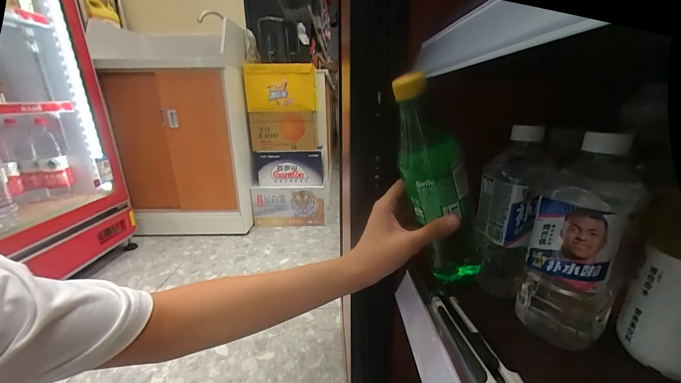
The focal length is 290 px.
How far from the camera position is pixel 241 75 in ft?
5.194

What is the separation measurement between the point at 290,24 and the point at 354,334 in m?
1.867

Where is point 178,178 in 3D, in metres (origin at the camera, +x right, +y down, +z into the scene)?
(-0.871, -0.072, 1.544)

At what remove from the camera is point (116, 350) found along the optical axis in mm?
249

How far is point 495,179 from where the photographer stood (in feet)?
1.012

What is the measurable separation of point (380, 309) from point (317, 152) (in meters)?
1.252

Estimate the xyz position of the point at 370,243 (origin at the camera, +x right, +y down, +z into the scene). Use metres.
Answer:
(0.031, 0.052, 0.291)

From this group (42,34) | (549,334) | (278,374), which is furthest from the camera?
(42,34)

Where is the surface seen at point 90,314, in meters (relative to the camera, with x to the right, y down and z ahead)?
(-0.201, 0.099, 0.230)

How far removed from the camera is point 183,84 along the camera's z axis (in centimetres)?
136.4

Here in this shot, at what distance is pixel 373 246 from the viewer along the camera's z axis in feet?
0.938

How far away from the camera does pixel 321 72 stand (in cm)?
176.6

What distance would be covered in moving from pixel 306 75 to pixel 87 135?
3.410 feet

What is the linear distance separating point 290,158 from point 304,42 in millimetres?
904

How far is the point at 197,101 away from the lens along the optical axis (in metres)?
1.382

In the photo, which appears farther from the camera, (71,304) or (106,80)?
(106,80)

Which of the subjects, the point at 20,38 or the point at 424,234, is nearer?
the point at 424,234

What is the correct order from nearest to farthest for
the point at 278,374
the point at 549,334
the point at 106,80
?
the point at 549,334 → the point at 278,374 → the point at 106,80

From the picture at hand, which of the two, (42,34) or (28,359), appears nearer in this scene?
(28,359)

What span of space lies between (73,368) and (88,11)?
75.21 inches

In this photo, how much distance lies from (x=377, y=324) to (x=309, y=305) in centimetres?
20.2

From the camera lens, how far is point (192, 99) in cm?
138.7

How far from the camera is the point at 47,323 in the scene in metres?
0.208
